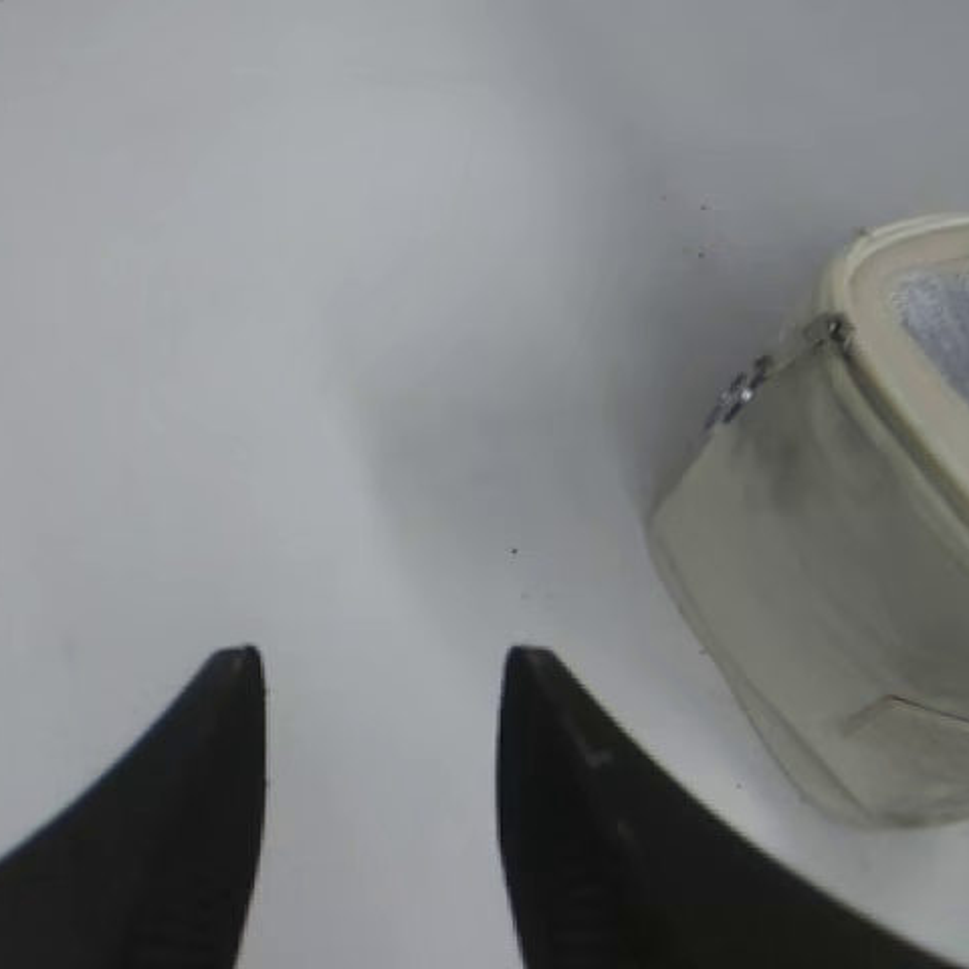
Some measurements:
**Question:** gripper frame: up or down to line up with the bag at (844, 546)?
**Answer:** Down.

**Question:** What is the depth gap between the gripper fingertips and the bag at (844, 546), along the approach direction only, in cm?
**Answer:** Approximately 14.2 cm.

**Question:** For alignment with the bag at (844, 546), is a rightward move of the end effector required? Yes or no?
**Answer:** Yes.

